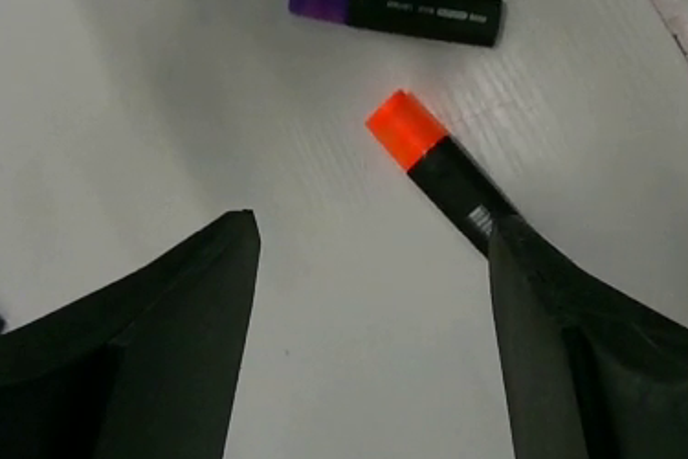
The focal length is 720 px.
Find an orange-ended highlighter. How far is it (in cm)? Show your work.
Position in the image: (406, 129)
Endpoints: (421, 190), (465, 150)
Apparent span = sqrt((465 - 421)^2 + (190 - 150)^2) = 59 px
Actual span ≈ 2.8 cm
Distance from the camera = focal length * actual span / apparent span = 720 * 2.8 / 59 = 34.2 cm
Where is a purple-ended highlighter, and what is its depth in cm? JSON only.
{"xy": [366, 0], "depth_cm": 34.6}
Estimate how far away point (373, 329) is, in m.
0.362
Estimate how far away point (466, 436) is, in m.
0.348
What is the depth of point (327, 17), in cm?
35.6
